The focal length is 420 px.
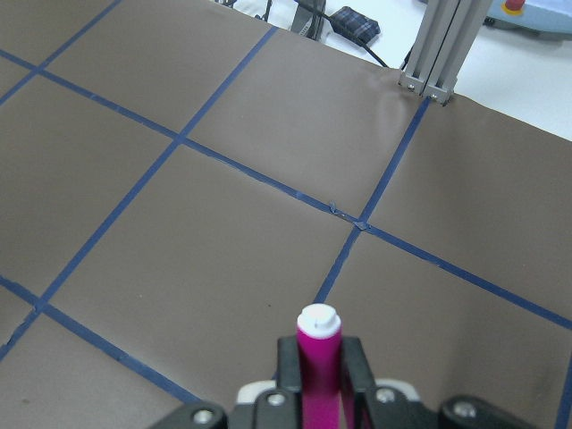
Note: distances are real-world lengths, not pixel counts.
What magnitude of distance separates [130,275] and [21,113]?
11.20 inches

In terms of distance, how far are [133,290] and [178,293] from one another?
0.046 metres

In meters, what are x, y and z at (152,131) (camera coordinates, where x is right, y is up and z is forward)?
(-0.171, 0.105, 0.526)

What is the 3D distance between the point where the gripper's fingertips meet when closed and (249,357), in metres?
0.255

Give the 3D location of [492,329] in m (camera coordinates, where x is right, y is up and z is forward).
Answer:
(0.204, -0.114, 0.413)

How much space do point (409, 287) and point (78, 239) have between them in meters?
0.360

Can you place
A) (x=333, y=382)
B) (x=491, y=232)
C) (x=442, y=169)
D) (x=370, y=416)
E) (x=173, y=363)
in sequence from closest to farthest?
(x=370, y=416)
(x=333, y=382)
(x=173, y=363)
(x=491, y=232)
(x=442, y=169)

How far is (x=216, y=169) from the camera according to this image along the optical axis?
500 mm

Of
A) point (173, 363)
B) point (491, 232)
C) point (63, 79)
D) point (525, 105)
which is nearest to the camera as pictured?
point (173, 363)

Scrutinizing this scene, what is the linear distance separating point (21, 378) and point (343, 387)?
0.384 m

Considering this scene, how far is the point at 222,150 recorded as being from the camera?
1.685 feet

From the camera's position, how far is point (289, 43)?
0.603m

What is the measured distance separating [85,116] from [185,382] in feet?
1.185

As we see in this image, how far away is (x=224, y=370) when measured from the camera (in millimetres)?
392

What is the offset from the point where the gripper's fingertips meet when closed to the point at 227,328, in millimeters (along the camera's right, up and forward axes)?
(-71, -55, 250)

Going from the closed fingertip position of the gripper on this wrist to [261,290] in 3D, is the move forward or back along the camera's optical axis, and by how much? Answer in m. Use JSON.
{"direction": "forward", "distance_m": 0.269}

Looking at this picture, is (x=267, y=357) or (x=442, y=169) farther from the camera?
(x=442, y=169)

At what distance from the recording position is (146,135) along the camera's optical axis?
20.58 inches

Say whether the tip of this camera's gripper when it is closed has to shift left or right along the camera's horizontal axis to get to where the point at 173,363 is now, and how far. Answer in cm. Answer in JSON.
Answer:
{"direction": "left", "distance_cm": 12.0}

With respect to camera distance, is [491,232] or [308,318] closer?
[308,318]

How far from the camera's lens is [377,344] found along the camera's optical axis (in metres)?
0.405

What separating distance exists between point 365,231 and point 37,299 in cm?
35.0

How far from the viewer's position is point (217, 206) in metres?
0.476

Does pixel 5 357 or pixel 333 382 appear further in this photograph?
pixel 5 357

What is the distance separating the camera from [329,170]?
500mm

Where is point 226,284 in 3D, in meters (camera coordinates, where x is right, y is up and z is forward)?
(-0.064, -0.073, 0.432)

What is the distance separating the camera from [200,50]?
0.595 metres
